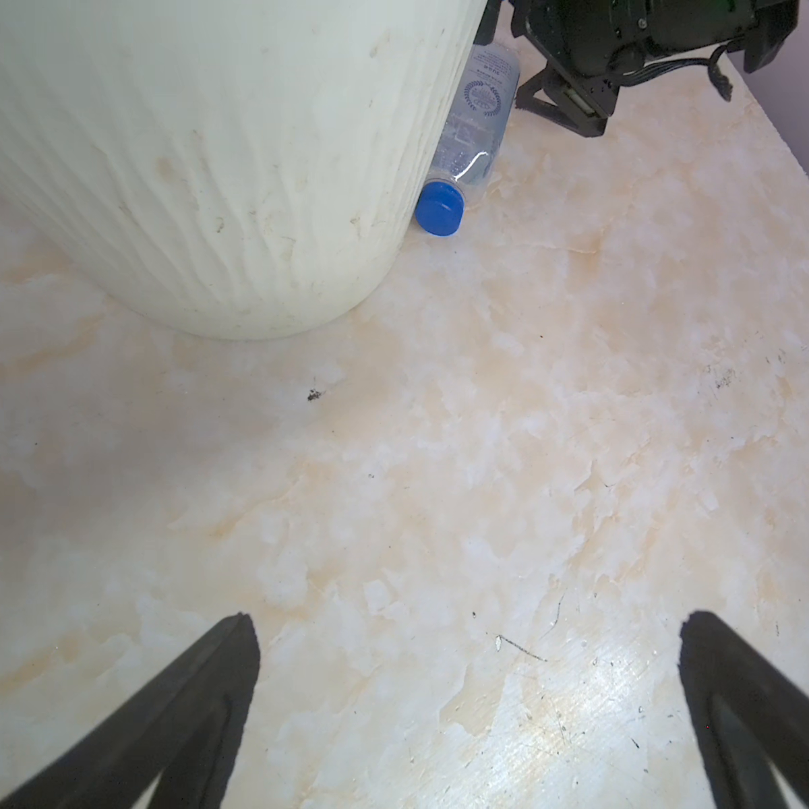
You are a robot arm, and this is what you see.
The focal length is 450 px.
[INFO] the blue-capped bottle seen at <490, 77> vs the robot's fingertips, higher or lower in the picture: higher
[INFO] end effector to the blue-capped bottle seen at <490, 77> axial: 32 cm
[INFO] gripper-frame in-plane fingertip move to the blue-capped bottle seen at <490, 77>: right 2 cm, up 13 cm
